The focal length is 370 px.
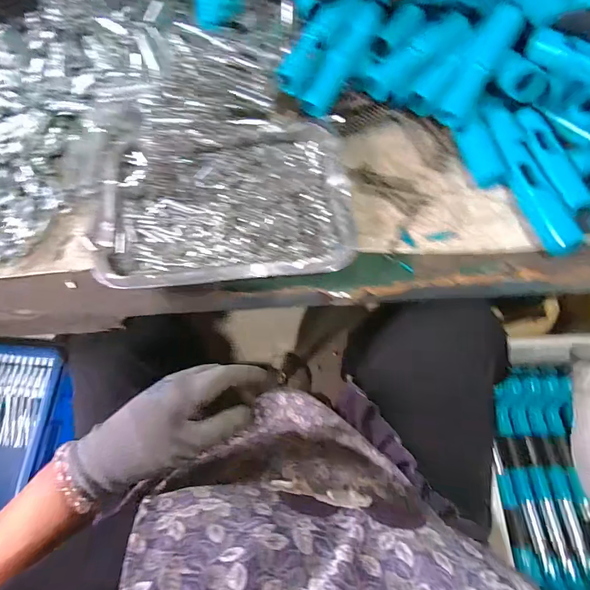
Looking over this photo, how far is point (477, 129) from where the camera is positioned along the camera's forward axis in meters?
0.41

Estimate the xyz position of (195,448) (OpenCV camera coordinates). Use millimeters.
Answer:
(-82, 124, 298)

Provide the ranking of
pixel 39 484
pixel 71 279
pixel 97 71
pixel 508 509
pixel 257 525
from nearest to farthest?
pixel 257 525
pixel 39 484
pixel 71 279
pixel 97 71
pixel 508 509

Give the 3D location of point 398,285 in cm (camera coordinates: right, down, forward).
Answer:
(10.2, -1.0, 38.0)

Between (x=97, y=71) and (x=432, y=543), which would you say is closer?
(x=432, y=543)

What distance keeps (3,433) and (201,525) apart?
0.59 m

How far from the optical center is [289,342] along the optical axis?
95.4 cm

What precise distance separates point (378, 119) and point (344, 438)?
366mm

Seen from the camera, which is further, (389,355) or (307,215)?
(389,355)

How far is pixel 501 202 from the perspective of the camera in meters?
0.40

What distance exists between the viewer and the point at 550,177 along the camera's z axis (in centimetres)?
38.6

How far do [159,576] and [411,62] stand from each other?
481 millimetres

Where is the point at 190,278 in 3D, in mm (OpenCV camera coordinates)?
(-103, -17, 352)

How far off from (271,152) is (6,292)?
1.040 ft

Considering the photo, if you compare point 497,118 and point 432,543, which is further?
point 497,118

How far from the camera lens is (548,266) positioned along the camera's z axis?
385 millimetres

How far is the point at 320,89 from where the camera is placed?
38.9 centimetres

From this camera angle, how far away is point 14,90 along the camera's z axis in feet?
1.27

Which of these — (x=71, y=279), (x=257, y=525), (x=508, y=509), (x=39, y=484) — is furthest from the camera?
(x=508, y=509)

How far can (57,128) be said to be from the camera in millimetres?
422

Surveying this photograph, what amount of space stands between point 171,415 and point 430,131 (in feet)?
1.31

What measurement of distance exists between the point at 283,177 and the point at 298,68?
10.8 centimetres

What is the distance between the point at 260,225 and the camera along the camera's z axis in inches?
14.96
